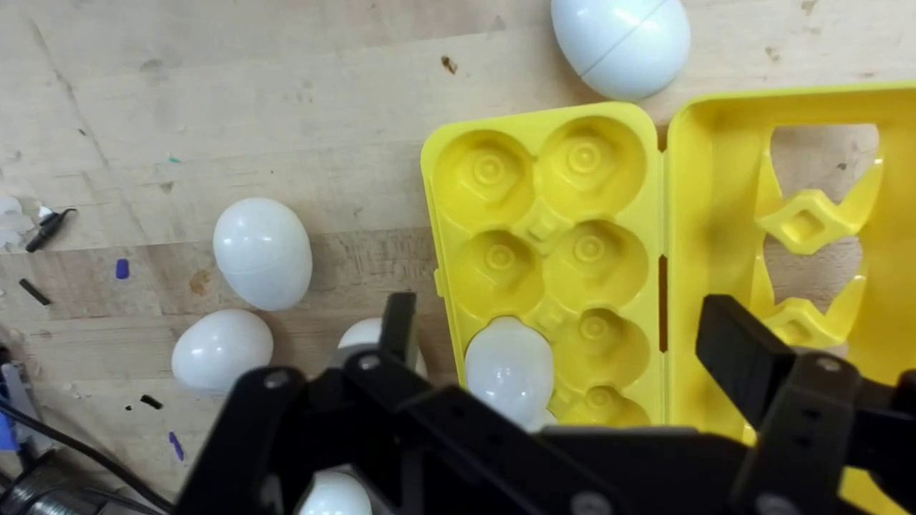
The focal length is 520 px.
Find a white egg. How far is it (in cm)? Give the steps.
Position in the image: (262, 249)
Endpoints: (253, 198), (272, 310)
Apparent size = √((272 - 253)² + (310 - 198)²) = 114 px
Physical size ≈ 5.9 cm
Depth = focal length × physical size / apparent size = 520 × 5.9 / 114 = 26.9 cm
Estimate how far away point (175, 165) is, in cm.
28.4
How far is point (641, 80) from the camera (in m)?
0.204
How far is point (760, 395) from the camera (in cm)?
12.9
